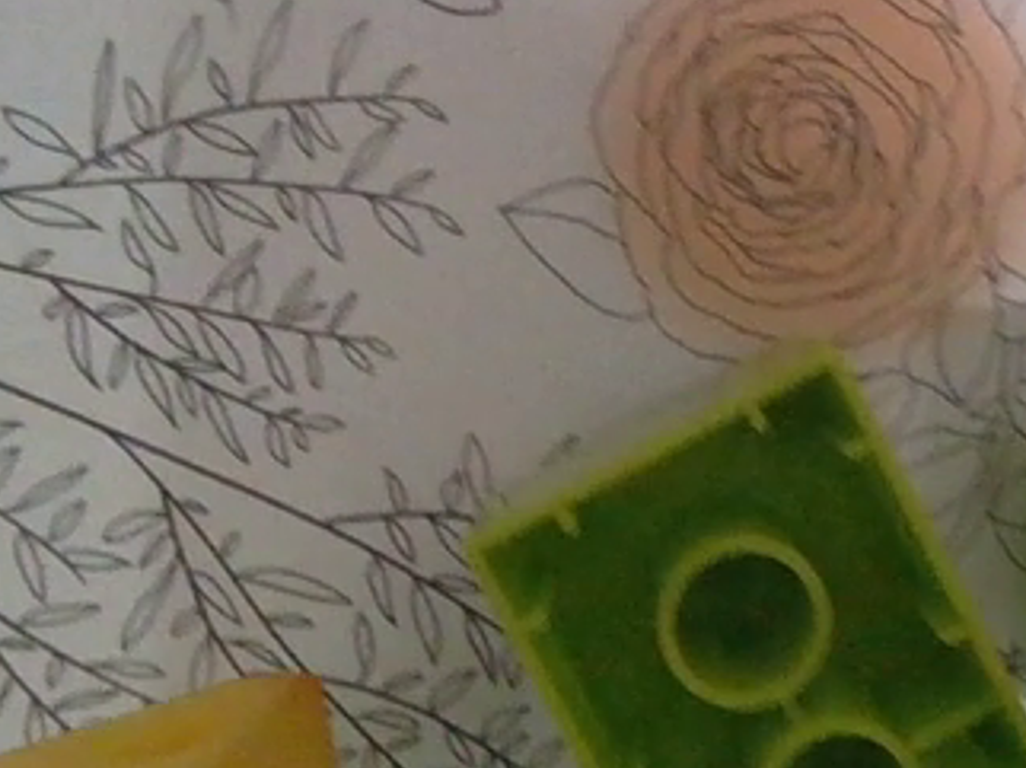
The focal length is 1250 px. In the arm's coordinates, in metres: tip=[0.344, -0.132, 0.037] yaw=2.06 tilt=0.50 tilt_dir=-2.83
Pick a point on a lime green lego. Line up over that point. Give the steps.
Lime green lego: at (737, 619)
Going straight down, the gripper lands at: (711, 719)
Gap right in the picture ≈ 0.003 m
Gap up in the picture ≈ 0.006 m
Picture right, in the arm's axes = (cos(yaw), sin(yaw)) = (cos(2.06), sin(2.06)) = (-0.470, 0.883)
Picture up, in the arm's axes = (-sin(yaw), cos(yaw)) = (-0.883, -0.470)
Move = gap right · picture right + gap up · picture up = 0.003 · (-0.470, 0.883) + 0.006 · (-0.883, -0.470) = (-0.007, 0.000) m
New position = tip + move = (0.344, -0.132) + (-0.007, 0.000) = (0.337, -0.132) m
Distance to move = √((-0.007)² + 0.000²) = 0.007 m
Already lined up (within 0.02 m)? 0.007 < 0.02, so yes
